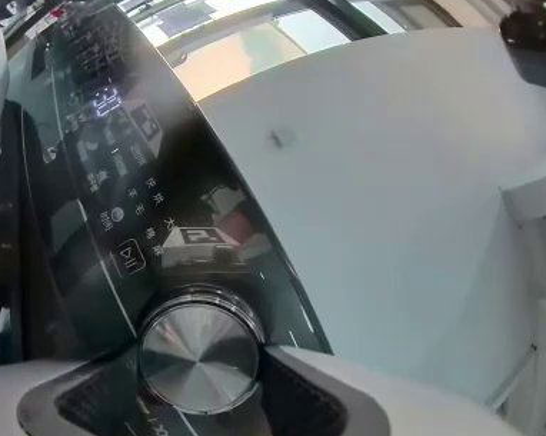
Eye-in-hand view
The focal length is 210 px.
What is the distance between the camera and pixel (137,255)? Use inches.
3.7
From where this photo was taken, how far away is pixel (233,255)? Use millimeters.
105
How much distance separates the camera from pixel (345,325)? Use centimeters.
84.8
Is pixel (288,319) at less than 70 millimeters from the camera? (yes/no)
No.
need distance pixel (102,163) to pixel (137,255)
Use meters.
0.060
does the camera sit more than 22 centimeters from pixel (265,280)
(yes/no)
No.
